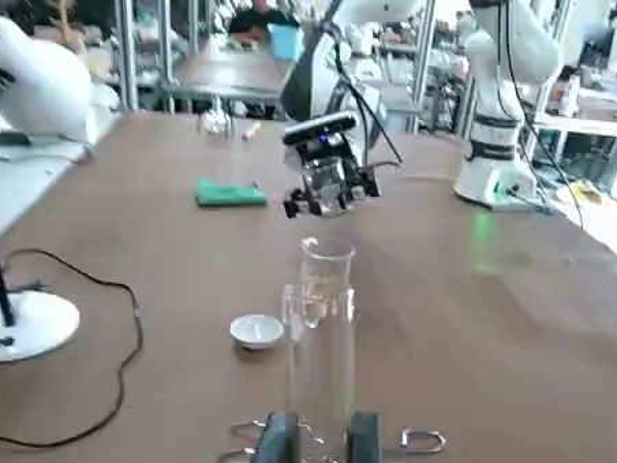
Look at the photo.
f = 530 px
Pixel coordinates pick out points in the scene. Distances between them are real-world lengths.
For the log: distance between the point at (174, 419) and the point at (182, 462)?
Answer: That's roughly 60 millimeters.
I want to know how far the point at (362, 353) is from the camera.
Answer: It's about 692 millimeters away.
Is it the point at (471, 12) or the point at (182, 462) that's closer to the camera?
Answer: the point at (182, 462)
For this image, determine the depth of the point at (174, 419).
Answer: Maybe 560 millimeters.
depth of the point at (183, 139)
Answer: I'd say 1584 millimeters.
Depth reading at the point at (425, 235)?
Answer: Around 1075 millimeters.
The point at (213, 209) — depth?
Answer: Maybe 1115 millimeters.
